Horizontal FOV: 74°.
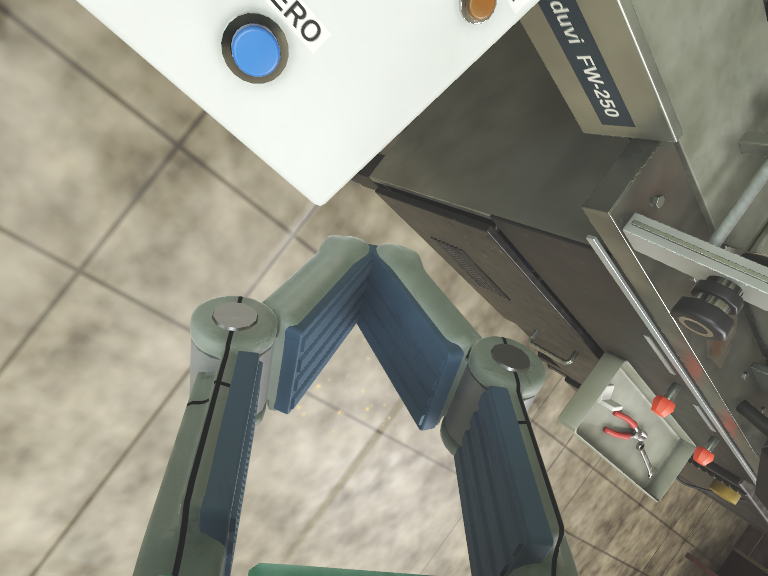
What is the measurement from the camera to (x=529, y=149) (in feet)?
2.57

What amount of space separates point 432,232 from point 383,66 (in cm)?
75.4

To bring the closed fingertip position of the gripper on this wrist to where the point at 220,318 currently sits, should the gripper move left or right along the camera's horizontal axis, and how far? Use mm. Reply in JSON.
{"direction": "left", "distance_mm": 23}

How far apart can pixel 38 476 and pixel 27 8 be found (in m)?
0.88

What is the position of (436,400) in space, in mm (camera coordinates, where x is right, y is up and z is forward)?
(11, -23, 103)

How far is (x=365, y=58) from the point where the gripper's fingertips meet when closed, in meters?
0.20

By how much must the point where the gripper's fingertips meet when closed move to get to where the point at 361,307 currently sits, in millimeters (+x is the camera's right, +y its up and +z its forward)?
(-1, -3, 4)

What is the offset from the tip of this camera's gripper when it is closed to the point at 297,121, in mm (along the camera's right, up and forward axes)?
(-45, 99, 168)

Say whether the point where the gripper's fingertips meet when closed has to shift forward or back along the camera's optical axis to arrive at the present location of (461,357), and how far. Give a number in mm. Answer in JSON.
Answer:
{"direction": "back", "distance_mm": 29}

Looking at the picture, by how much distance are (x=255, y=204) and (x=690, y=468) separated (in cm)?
149.4

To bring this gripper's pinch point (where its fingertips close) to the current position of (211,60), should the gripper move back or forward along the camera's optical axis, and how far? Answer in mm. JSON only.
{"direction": "forward", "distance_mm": 138}

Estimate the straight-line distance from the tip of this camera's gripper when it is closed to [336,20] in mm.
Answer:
203

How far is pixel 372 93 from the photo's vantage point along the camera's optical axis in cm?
29.7

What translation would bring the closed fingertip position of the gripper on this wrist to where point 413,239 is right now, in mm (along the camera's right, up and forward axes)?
(82, 129, 1202)

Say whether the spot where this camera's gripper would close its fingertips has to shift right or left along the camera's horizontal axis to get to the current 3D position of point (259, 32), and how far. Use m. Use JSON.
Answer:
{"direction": "left", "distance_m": 0.057}

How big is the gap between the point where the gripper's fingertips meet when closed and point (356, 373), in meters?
1.28

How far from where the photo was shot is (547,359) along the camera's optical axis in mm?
1715

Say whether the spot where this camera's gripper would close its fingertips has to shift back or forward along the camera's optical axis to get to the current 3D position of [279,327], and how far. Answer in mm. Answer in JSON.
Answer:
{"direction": "back", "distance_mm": 33}

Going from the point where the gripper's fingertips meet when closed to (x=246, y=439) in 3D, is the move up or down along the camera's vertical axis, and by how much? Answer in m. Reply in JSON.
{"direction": "down", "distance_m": 0.020}

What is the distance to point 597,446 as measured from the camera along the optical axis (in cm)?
109.3
